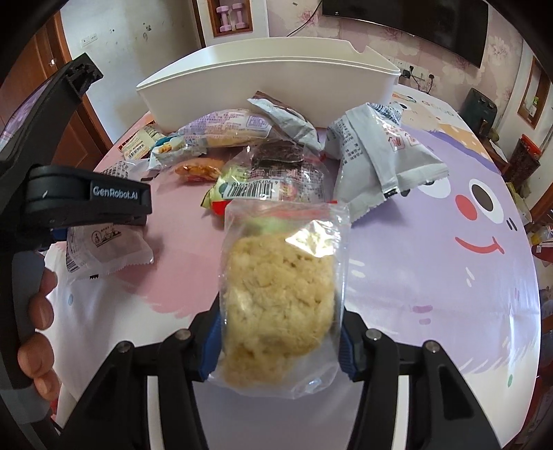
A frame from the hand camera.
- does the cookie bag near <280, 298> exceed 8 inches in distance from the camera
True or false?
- False
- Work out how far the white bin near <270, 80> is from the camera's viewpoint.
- 6.4 inches, roughly.
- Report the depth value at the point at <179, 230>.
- It's about 6.2 inches away.
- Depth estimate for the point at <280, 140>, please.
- Approximately 6.0 inches.
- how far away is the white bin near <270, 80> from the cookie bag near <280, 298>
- I get 7.7 inches.
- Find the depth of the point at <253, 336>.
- Roughly 3.3 inches from the viewpoint.
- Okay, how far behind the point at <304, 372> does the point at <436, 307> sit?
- 1.1 inches farther.
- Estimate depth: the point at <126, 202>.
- It's roughly 3.7 inches from the lens.
